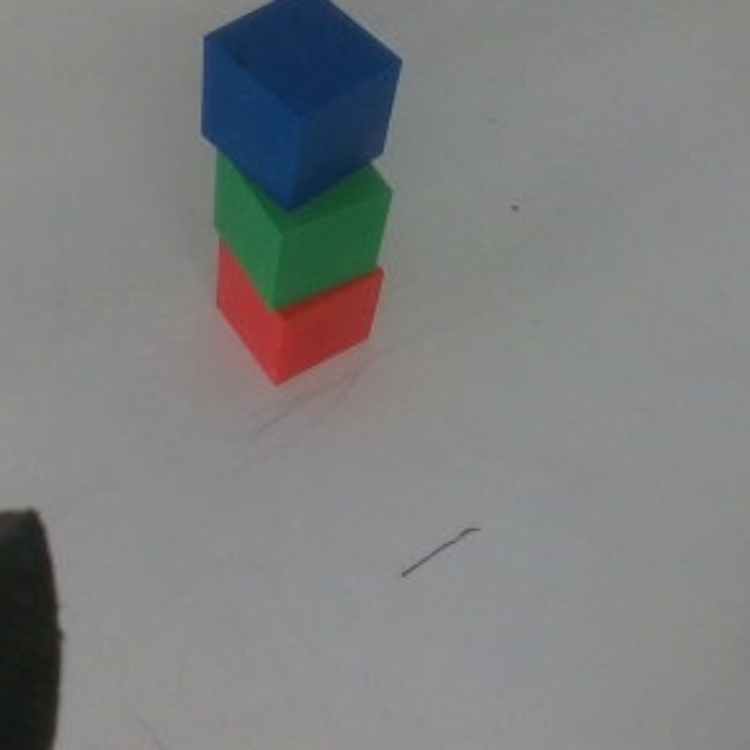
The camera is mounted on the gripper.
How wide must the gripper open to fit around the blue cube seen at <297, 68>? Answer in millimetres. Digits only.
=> 74
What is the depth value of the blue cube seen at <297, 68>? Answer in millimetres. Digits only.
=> 397
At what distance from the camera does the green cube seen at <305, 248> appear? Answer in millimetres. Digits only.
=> 447
